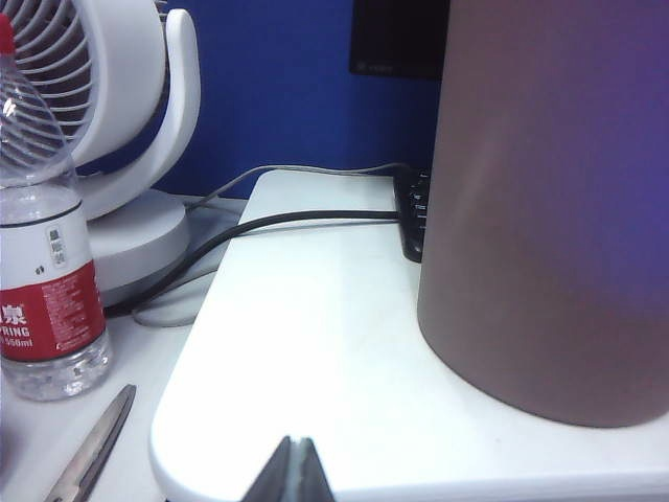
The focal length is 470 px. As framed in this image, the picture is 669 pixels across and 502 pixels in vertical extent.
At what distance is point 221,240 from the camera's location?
0.425m

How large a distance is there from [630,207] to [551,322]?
65 millimetres

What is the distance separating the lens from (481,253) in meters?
0.238

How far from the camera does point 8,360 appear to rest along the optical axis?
29.9cm

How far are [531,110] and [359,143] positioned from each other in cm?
43.7

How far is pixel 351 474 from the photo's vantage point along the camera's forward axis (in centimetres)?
21.3

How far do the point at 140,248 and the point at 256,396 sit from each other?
0.203 m

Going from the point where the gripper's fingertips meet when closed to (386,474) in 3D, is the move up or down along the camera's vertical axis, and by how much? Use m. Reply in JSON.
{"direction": "down", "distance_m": 0.062}

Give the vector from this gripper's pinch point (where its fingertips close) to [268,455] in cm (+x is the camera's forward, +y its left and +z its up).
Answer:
(12.3, 2.5, -5.5)

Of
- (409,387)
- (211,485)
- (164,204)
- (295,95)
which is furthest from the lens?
(295,95)

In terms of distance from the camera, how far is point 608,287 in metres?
0.209

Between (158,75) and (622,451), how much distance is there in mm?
411

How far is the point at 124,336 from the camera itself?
14.90 inches

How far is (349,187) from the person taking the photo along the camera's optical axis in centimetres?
57.0

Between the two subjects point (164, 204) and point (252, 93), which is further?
point (252, 93)

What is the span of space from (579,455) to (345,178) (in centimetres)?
43.2

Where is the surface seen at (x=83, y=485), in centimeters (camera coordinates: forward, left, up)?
(25.3, 13.9, -12.4)

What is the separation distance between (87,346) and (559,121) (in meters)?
0.303

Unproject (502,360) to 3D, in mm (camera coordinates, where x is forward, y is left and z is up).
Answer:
(250, -83, -57)

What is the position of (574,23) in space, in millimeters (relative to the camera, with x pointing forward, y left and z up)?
(175, -85, 84)

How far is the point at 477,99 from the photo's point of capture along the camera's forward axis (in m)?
0.217

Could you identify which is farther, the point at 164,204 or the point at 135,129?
the point at 164,204

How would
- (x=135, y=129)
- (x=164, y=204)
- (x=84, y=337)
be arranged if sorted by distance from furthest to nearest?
(x=164, y=204), (x=135, y=129), (x=84, y=337)

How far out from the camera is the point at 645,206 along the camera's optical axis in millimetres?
188

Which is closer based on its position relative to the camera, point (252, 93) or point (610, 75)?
point (610, 75)

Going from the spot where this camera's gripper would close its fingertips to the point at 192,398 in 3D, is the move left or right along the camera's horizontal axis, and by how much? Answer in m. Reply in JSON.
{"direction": "left", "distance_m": 0.068}

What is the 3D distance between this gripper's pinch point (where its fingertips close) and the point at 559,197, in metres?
0.160
